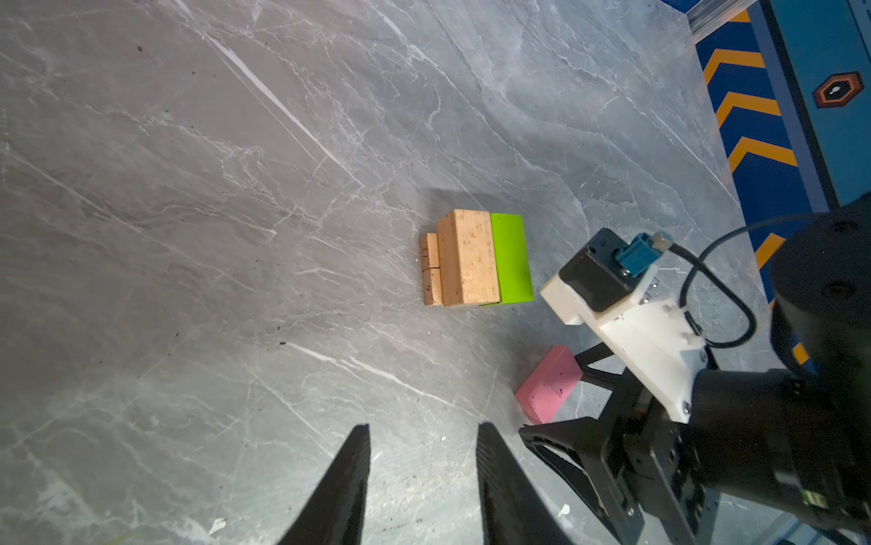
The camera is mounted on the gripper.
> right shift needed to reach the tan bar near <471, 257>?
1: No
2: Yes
2
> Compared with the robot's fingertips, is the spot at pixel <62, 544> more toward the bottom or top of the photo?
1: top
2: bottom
2
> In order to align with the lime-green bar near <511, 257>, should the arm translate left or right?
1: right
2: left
1
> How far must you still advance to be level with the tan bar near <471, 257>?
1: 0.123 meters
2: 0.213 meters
1
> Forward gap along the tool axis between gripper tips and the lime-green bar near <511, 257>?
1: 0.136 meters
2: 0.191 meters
1
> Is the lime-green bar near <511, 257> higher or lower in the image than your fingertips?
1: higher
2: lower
1
